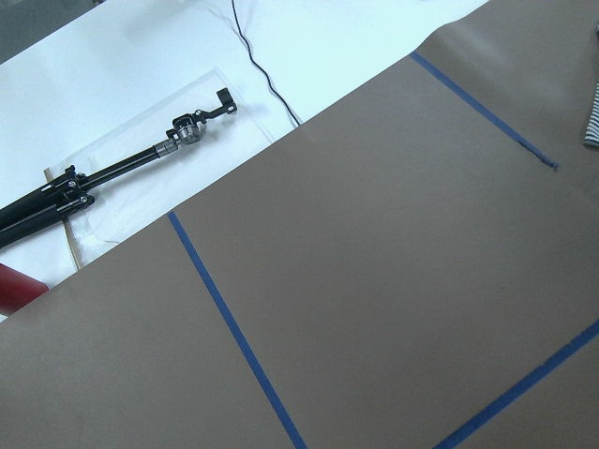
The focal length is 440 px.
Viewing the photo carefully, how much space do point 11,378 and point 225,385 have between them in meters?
0.271

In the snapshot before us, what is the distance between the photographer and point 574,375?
0.405 m

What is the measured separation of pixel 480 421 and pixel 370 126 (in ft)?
1.203

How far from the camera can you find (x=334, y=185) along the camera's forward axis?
21.63 inches

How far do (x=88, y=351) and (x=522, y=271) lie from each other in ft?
1.635

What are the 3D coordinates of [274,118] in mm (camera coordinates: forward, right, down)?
(754, -44, -183)

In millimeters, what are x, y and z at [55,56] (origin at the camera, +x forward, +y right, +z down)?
(948, -530, -365)

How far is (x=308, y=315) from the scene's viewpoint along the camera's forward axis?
0.482m

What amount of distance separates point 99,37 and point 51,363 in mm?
730

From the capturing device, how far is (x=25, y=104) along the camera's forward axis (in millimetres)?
896

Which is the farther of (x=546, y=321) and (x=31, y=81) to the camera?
(x=31, y=81)

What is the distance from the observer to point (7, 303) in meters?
0.594

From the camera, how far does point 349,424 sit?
1.398ft

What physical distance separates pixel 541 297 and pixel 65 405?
1.739 feet

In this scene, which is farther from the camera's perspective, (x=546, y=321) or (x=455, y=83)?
(x=455, y=83)

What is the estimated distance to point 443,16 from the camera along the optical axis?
78.4 cm

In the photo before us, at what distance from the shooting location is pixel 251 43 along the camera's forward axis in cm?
84.8

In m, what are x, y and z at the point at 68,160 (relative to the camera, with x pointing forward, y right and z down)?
(0.804, -0.424, -0.117)

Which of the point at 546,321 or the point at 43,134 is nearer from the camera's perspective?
the point at 546,321

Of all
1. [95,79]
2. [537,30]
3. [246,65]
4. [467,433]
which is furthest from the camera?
[95,79]

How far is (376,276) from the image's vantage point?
0.486 metres

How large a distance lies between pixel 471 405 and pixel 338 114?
38.6cm

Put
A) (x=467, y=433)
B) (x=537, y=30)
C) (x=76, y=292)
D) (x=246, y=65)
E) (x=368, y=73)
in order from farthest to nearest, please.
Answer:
(x=246, y=65)
(x=368, y=73)
(x=537, y=30)
(x=76, y=292)
(x=467, y=433)
